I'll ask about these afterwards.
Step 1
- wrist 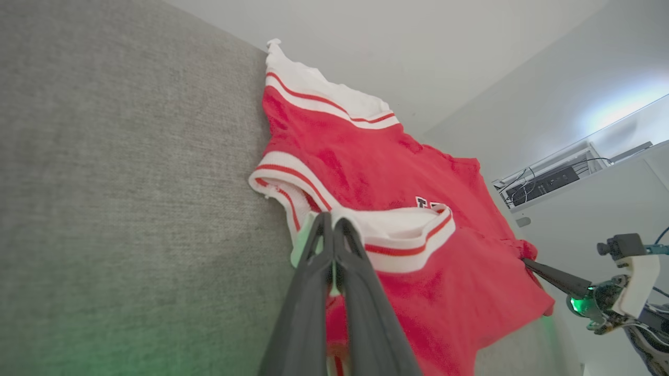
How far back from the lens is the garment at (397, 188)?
In this image, the depth of the garment at (397, 188) is roughly 0.264 metres.
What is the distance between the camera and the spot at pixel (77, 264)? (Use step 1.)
From where the picture was taken, the spot at pixel (77, 264) is about 0.092 metres away.
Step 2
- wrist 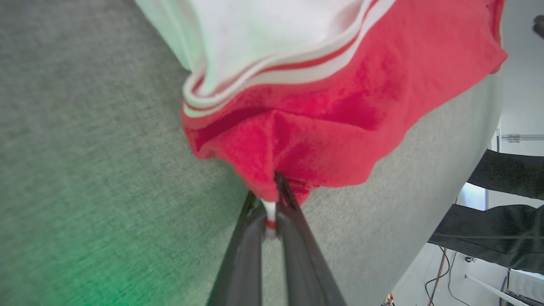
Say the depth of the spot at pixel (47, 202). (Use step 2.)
The camera is separated from the spot at pixel (47, 202) by 0.072 metres.
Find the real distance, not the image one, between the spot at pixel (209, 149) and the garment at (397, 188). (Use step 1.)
The straight-line distance between the spot at pixel (209, 149) and the garment at (397, 188) is 0.180 metres.
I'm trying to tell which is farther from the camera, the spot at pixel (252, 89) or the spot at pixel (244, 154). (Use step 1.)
Of the spot at pixel (252, 89) and the spot at pixel (244, 154), the camera is farther from the spot at pixel (252, 89).
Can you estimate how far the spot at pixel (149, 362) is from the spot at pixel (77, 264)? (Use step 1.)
The spot at pixel (149, 362) lies at a distance from the spot at pixel (77, 264) of about 0.045 metres.
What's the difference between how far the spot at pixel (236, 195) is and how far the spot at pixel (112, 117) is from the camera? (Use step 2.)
The depth of the spot at pixel (236, 195) exceeds that of the spot at pixel (112, 117) by 0.025 metres.
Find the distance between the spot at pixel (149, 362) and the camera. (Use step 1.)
In camera coordinates, the spot at pixel (149, 362) has a depth of 0.089 metres.
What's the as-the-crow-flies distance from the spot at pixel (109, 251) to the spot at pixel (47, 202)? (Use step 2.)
The spot at pixel (109, 251) and the spot at pixel (47, 202) sit about 0.029 metres from each other.
